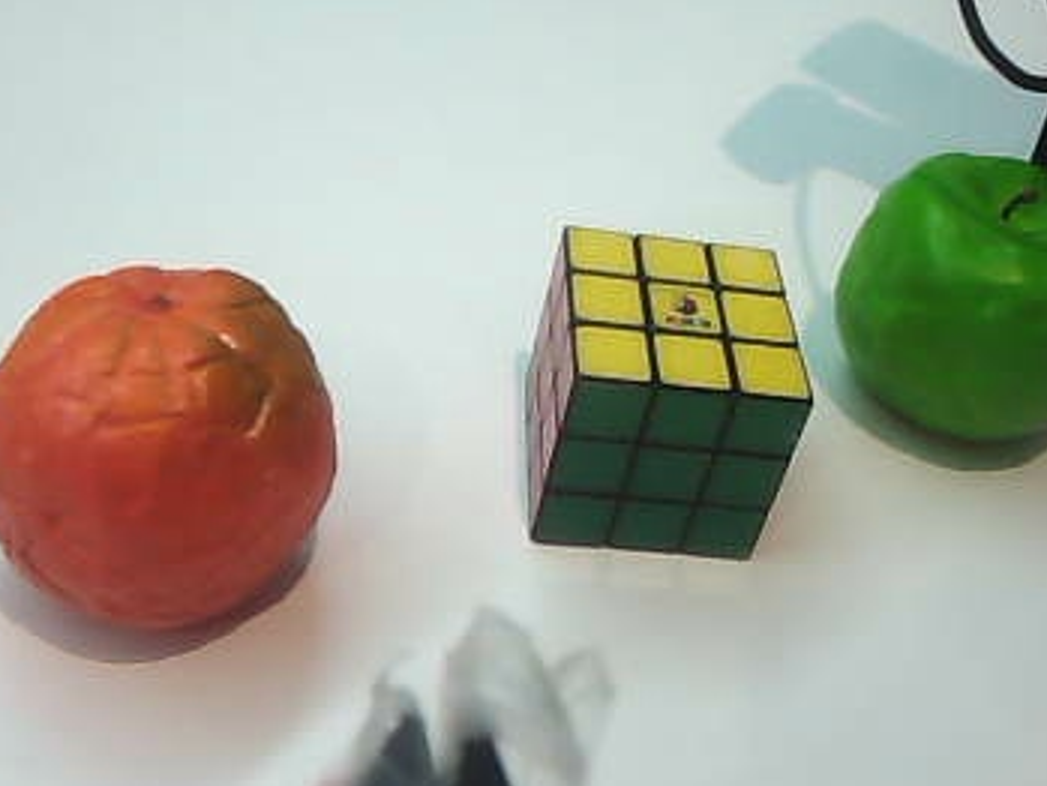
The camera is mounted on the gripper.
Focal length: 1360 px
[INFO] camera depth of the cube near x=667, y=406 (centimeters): 31.2
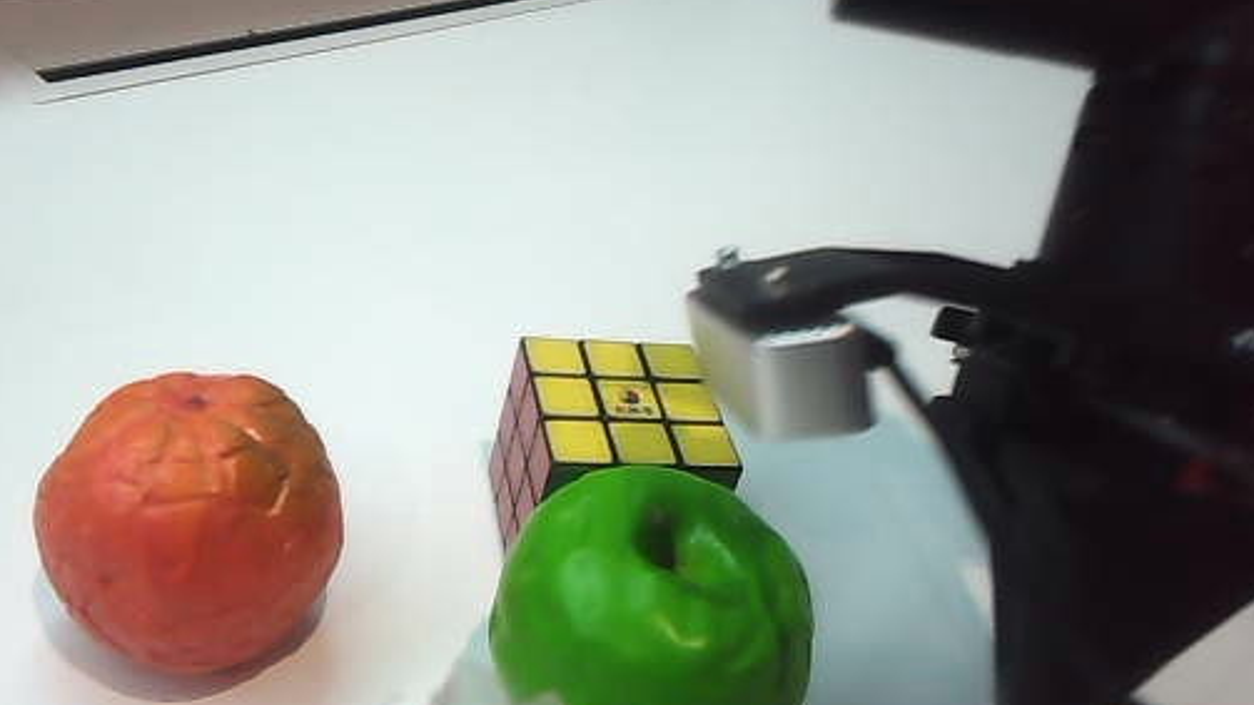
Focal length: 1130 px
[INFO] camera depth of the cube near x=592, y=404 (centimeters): 32.9
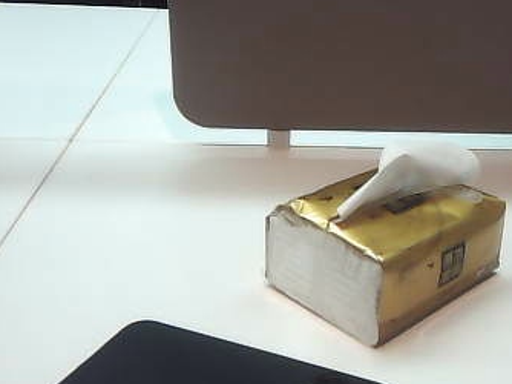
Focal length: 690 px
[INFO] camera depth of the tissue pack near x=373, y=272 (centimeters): 39.2
